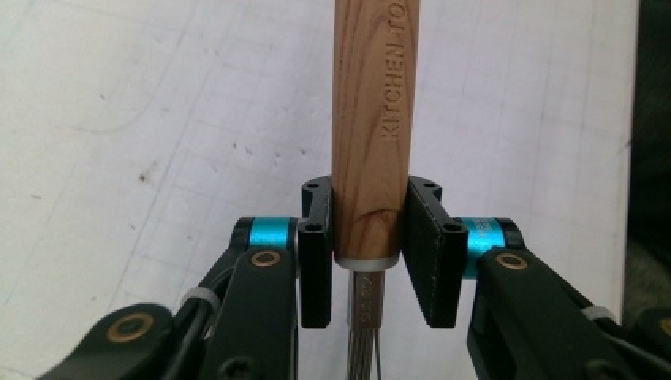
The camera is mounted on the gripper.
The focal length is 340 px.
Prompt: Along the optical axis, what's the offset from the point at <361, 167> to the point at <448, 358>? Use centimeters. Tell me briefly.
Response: 7.6 centimetres farther.

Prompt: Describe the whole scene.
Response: A black robotic gripper with bright blue parts holds a kitchen utensil between its two jaws. The utensil has a wood-grain handle with lettering on it and thin metal wires extending from its end. Behind it is a white surface with faint grid lines and some small marks, with a dark area along the right edge.

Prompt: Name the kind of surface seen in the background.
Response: A white surface with faint grid lines

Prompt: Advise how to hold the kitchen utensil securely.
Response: Grip it firmly around its handle, keeping clear of the thin metal wires.

